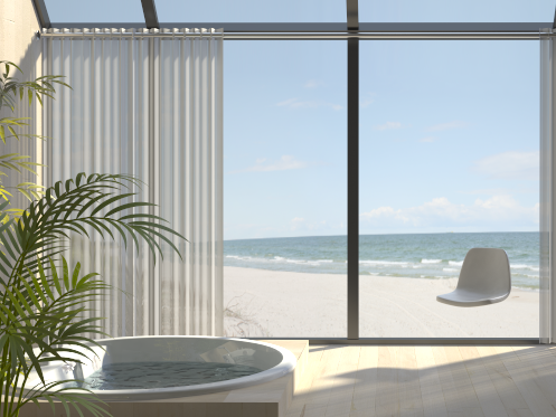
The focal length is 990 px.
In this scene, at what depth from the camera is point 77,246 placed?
265 inches

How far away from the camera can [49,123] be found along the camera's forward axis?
22.0 feet

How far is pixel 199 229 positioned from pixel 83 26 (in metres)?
1.58

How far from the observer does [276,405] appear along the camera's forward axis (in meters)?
4.50

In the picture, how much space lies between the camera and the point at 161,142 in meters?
6.61

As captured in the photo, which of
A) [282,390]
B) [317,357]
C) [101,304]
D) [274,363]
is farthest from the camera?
[101,304]

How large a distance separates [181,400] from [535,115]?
1287 cm

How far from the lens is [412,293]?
16.8 meters

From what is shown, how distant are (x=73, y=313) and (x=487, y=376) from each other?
310 centimetres

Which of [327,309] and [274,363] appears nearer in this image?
[274,363]

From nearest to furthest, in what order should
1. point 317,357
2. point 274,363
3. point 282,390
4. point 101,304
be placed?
1. point 282,390
2. point 274,363
3. point 317,357
4. point 101,304

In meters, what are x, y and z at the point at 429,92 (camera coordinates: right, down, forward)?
(2.57, -1.98, 16.66)

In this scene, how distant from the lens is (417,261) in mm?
16792

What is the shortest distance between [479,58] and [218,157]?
1080 cm

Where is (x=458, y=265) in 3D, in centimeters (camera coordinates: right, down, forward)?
(306, 97, 1668)

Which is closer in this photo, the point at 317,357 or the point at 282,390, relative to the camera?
the point at 282,390

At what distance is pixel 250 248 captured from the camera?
16808 millimetres

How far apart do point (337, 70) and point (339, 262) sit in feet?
10.7

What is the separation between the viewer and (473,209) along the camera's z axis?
1659cm

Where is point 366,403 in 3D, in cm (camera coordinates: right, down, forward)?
(45, 98, 498)

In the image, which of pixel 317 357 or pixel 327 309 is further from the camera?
pixel 327 309

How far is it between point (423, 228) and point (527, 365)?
11.0 metres

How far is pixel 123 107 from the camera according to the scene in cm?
665
